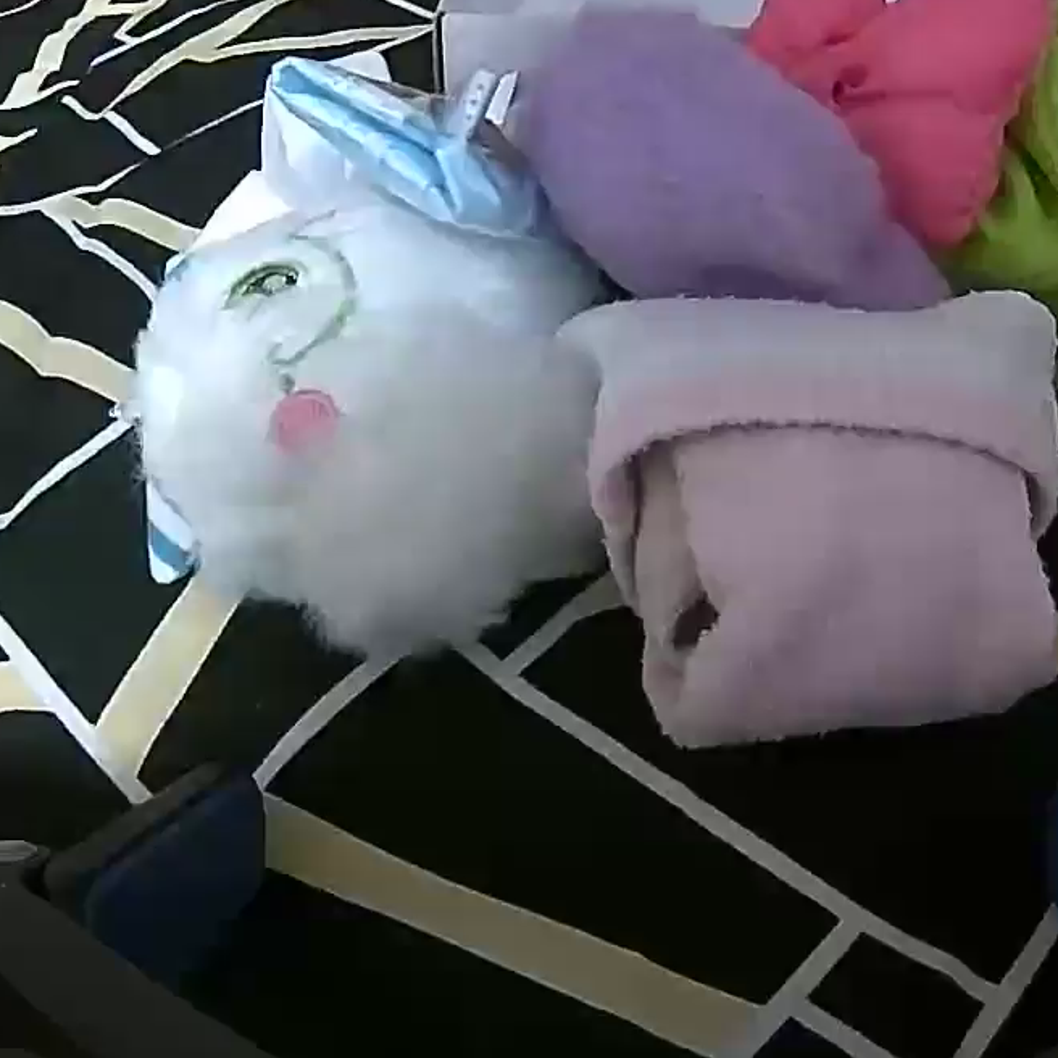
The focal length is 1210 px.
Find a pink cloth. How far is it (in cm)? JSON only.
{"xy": [826, 497], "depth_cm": 14.2}
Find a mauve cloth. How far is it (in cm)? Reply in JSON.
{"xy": [683, 162], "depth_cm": 16.1}
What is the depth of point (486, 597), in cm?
16.3
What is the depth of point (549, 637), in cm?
17.6
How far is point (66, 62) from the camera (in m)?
0.317
